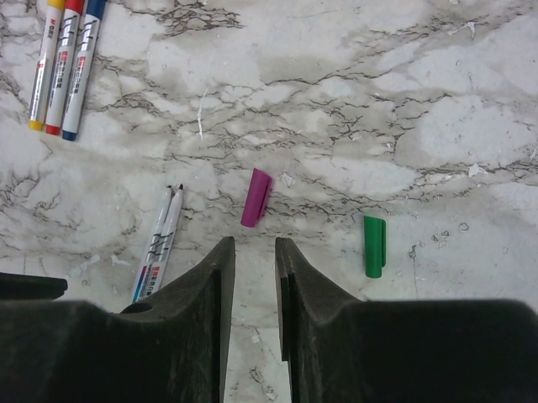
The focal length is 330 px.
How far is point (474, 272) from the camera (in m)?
0.214
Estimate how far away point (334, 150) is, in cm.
22.9
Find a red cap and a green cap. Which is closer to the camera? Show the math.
Red cap: pixel (53, 130), depth ≈ 27.2 cm
Green cap: pixel (374, 226), depth ≈ 21.8 cm
Compare the depths: 21.8 < 27.2
Answer: green cap
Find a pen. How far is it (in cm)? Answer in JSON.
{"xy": [42, 81], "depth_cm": 26.9}
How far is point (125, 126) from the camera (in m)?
0.264
